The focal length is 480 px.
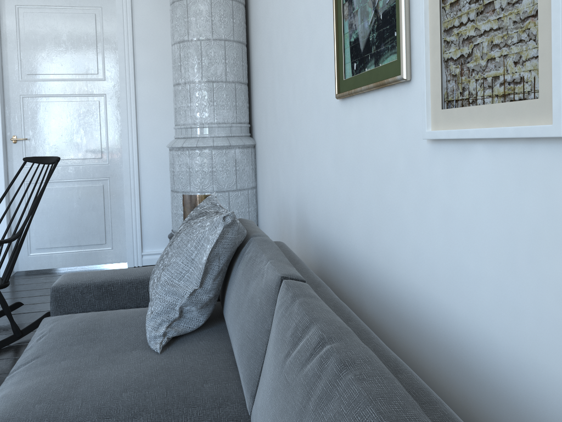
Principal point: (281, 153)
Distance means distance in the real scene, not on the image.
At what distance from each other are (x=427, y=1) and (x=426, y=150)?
35cm

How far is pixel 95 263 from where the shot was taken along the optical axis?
416 cm

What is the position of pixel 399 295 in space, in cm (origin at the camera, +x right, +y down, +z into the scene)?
(34, 40, 137)

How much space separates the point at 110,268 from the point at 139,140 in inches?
44.1

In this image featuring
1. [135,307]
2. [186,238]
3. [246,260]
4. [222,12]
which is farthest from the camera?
[222,12]

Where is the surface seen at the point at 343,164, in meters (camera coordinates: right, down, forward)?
(0.23, 0.04, 1.80)

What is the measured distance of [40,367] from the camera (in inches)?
61.0

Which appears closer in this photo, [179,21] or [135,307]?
[135,307]

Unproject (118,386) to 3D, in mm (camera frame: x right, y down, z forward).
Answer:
(-462, 662, 1377)

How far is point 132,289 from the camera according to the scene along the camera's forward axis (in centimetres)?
210

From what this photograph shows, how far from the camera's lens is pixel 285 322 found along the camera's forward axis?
1078 mm

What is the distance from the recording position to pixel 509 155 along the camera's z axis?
2.91 feet

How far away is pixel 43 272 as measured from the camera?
406 cm

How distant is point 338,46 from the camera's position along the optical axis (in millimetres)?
1761

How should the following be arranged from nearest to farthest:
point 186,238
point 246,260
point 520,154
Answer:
point 520,154, point 246,260, point 186,238

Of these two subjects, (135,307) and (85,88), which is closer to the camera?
(135,307)

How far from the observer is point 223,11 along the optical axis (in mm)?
3645

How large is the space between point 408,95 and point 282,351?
70 centimetres

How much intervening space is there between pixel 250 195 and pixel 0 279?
175 cm

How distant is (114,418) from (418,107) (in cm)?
111

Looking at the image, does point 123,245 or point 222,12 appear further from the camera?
point 123,245

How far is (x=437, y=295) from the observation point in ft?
3.82

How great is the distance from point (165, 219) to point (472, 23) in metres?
3.63
